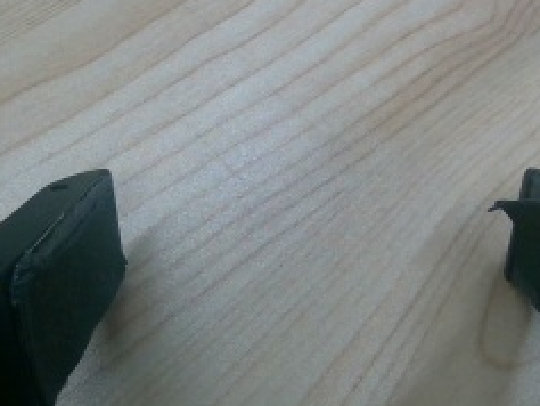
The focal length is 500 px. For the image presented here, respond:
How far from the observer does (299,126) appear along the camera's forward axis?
11.7 cm

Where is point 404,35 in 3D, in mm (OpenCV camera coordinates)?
(35, -44, 128)

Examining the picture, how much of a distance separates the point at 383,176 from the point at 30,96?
0.286 ft

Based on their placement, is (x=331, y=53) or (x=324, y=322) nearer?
(x=324, y=322)

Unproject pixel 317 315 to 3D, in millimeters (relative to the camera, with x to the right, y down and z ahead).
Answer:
(10, 23, 99)

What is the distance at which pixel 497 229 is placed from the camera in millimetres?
106

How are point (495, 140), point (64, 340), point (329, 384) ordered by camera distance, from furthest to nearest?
point (495, 140) > point (329, 384) > point (64, 340)

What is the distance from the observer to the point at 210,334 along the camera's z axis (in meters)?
0.098

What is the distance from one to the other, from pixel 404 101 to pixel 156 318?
2.99 inches

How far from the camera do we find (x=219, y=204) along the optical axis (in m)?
0.109

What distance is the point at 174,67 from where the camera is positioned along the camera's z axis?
0.411ft

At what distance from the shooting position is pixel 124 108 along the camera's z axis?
12.0 centimetres

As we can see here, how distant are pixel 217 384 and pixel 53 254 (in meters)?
0.042

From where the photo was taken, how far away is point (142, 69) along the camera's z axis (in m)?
0.125

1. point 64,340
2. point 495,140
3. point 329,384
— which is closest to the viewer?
point 64,340

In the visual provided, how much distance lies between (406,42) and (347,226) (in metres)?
0.054

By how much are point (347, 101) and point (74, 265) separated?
2.93 inches

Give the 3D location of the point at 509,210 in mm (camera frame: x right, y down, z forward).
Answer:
(47, 2, 96)

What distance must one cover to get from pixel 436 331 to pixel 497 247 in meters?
0.023

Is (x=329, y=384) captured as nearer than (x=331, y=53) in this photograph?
Yes

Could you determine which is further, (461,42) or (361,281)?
(461,42)

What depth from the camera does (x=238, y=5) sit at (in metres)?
0.134

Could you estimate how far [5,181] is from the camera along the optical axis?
4.44 inches
